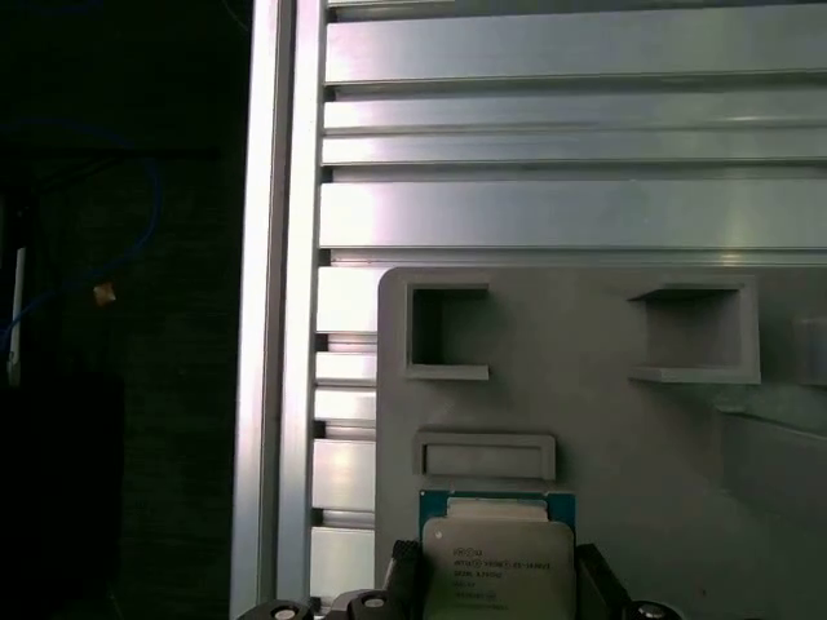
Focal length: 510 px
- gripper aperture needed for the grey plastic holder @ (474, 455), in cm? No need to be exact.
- It's about 2 cm across.
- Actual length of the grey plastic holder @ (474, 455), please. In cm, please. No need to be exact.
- Around 6 cm long.
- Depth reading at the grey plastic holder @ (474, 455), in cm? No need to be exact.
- Maybe 21 cm.
